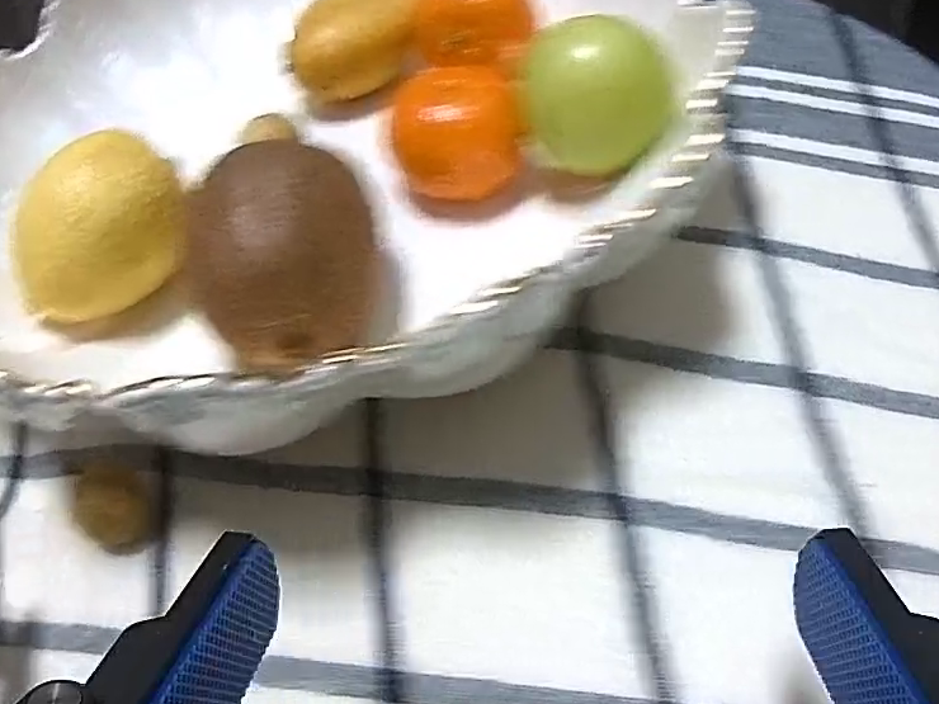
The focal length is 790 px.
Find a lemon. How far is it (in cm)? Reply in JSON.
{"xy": [95, 240], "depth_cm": 19.4}
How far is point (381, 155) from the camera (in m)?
0.272
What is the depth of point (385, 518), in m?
0.189
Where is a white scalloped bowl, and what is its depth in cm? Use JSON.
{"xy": [174, 51], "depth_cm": 30.2}
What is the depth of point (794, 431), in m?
0.198
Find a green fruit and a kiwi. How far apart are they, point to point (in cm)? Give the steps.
Green fruit: pixel (597, 74), depth: about 20.8 cm
Kiwi: pixel (286, 269), depth: about 18.2 cm
Difference in the image plane: about 9.5 cm
Depth difference = 20.8 - 18.2 = 2.6 cm
Distance = sqrt(difference in the image plane^2 + depth difference^2) = sqrt(9.5^2 + 2.6^2) = 9.8 cm
